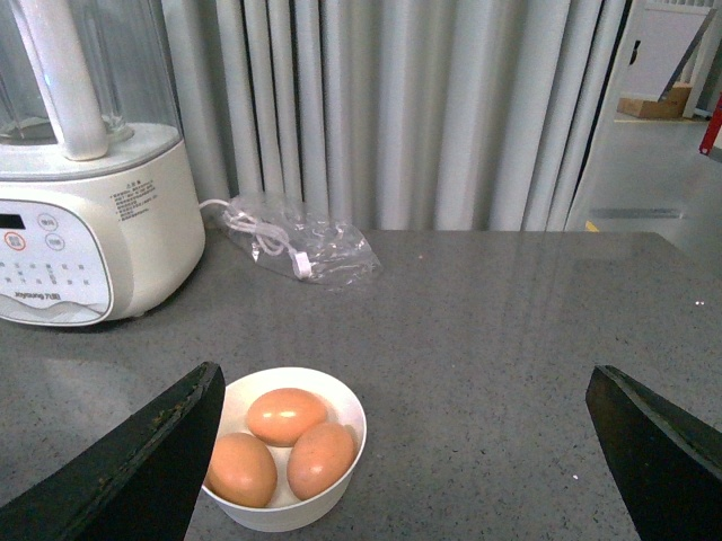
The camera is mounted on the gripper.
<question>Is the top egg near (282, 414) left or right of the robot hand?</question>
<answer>left</answer>
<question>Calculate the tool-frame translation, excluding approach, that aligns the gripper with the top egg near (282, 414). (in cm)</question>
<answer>left: 7, then down: 18</answer>
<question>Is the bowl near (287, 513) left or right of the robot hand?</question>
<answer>left</answer>
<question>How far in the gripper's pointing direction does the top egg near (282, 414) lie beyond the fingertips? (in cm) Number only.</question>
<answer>15</answer>
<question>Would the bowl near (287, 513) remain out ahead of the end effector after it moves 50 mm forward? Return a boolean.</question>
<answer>true</answer>
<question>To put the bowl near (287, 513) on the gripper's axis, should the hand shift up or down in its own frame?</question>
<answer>down</answer>
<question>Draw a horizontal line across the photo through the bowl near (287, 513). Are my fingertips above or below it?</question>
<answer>above</answer>
